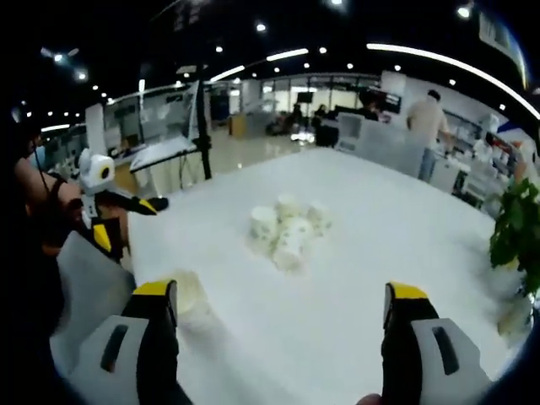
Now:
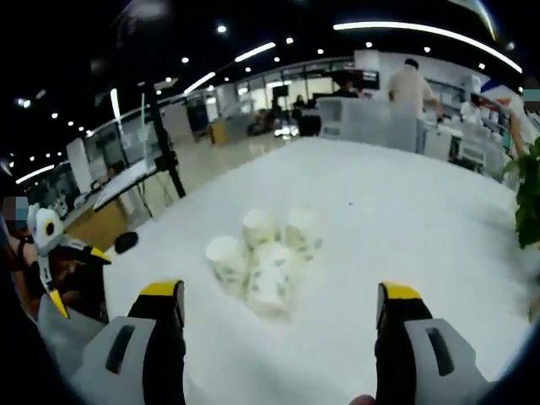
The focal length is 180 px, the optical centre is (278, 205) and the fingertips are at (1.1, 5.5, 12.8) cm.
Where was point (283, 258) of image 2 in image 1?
[305, 228]
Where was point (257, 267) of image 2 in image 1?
[286, 230]
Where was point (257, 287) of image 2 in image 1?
[286, 243]
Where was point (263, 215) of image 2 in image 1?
[292, 198]
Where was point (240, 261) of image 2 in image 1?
[273, 226]
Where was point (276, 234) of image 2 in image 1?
[299, 213]
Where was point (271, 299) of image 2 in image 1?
[295, 252]
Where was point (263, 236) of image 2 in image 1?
[290, 213]
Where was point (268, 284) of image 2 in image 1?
[294, 243]
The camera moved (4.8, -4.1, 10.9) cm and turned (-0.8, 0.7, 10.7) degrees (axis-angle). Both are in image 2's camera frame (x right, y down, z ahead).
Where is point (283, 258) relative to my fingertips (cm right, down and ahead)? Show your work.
In image 1: (305, 228)
Lens distortion: small
Corrected for the turn = (305, 228) rotated by (0.8, -0.7, -10.7) degrees = (306, 220)
Disparity in y = 220 - 258 = -38 px
Pixels from centre = 220 - 205 = 15 px
Depth = (focal length · move down - pixels from centre · move ahead) / disparity = (180 · (-4.1) - 15 · 10.9) / (-38) = (-738 - 163.5) / (-38) = -901.5 / (-38) = 23.7 cm
Right of the camera ≈ 0.7 cm
Down from the camera ≈ 7.3 cm
From the fingertips = (right, down, depth) - fingertips = (0.7, 7.3, 23.7) - (1.1, 5.5, 12.8) = (-0.4, 1.8, 10.9) cm
Is that point where the fingertips would close? no
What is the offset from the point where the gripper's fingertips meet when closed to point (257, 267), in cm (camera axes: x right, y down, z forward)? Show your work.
In image 1: (286, 230)
Lens distortion: small
Corrected for the turn = (286, 230) rotated by (0.8, -0.7, -10.7) degrees = (288, 226)
Disparity in y = 226 - 267 = -41 px
Pixels from centre = 226 - 205 = 21 px
Depth = (focal length · move down - pixels from centre · move ahead) / disparity = (180 · (-4.1) - 21 · 10.9) / (-41) = (-738 - 228.9) / (-41) = -966.9 / (-41) = 23.6 cm
Right of the camera ≈ -2.9 cm
Down from the camera ≈ 8.5 cm
From the fingertips = (right, down, depth) - fingertips = (-2.9, 8.5, 23.6) - (1.1, 5.5, 12.8) = (-4.0, 3.0, 10.8) cm
Is that point where the fingertips would close? no
